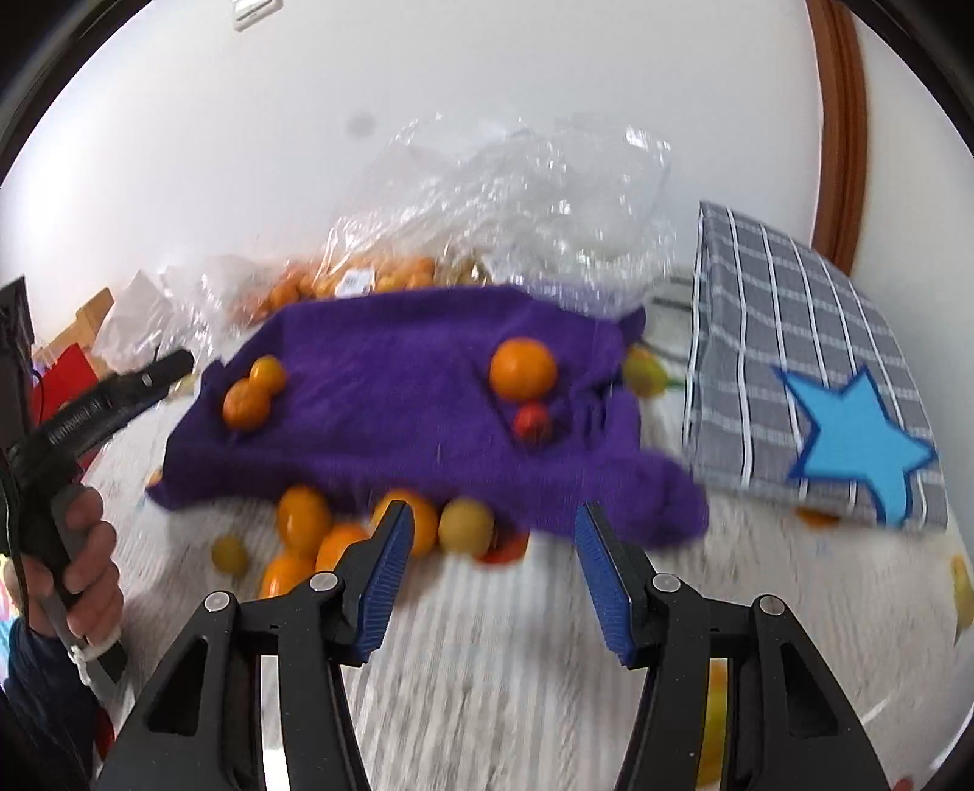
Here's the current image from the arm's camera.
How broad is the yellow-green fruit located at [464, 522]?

Approx. 2.6 cm.

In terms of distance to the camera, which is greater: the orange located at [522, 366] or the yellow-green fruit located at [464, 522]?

The orange.

